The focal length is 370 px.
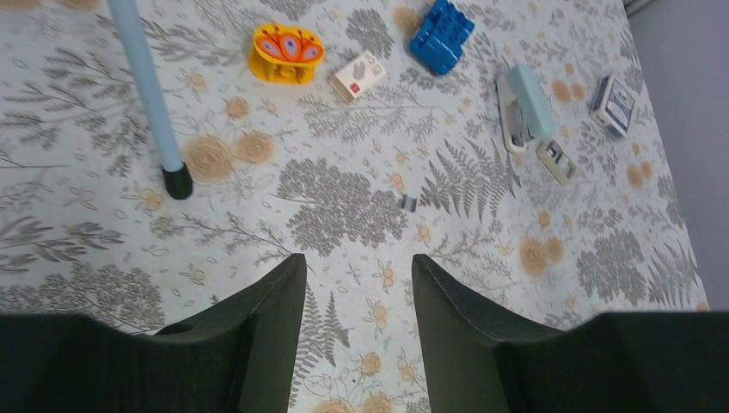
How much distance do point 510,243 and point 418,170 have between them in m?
0.141

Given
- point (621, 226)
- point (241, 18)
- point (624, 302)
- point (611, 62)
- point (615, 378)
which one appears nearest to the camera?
point (615, 378)

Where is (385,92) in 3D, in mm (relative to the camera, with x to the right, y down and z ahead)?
(21, -127, 397)

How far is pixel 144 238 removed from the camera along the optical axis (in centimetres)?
27.0

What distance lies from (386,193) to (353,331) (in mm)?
135

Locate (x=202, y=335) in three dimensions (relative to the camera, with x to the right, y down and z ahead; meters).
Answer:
(-0.029, 0.022, 0.066)

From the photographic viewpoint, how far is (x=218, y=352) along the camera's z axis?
5.7 centimetres

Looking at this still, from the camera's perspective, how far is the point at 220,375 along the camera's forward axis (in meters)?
0.057

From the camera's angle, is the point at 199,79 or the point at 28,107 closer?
the point at 28,107

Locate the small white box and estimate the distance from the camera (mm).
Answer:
[358,75], 367 mm

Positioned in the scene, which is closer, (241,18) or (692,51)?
(241,18)

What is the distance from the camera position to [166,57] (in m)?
0.306

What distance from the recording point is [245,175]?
0.312 metres

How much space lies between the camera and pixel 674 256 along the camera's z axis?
22.43 inches

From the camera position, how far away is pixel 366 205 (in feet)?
1.168

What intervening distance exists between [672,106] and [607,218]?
32.9cm

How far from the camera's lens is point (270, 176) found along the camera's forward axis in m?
0.321

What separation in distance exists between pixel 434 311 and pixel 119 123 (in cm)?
28.9
